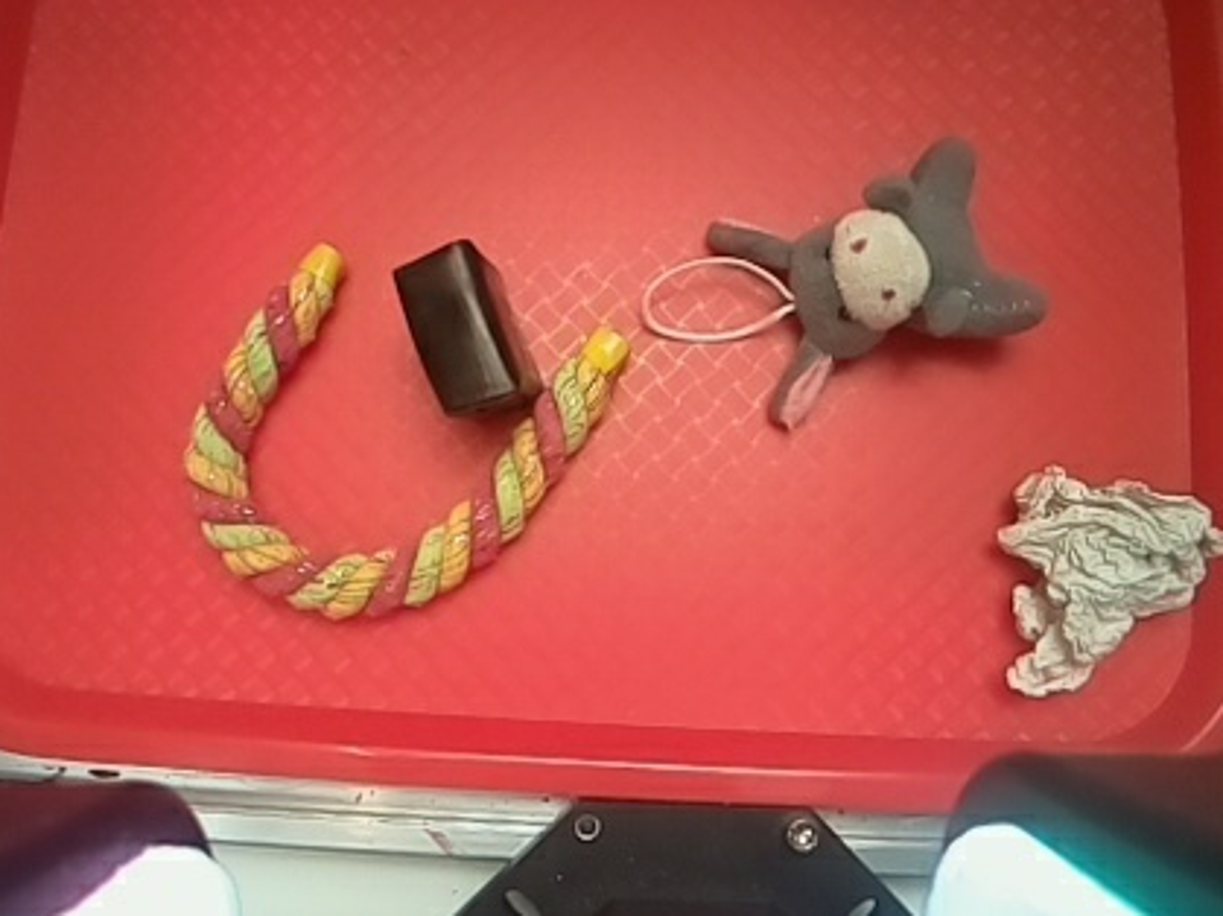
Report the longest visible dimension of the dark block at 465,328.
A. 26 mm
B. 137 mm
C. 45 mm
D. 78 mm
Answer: C.
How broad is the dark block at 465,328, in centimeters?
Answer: 2.6 cm
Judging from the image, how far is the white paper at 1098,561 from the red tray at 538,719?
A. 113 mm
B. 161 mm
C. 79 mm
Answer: B.
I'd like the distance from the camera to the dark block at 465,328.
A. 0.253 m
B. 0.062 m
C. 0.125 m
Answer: A.
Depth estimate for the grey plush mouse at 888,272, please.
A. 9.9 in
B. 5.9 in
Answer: A.
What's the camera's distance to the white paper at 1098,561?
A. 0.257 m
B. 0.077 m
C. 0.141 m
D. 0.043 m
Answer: A.
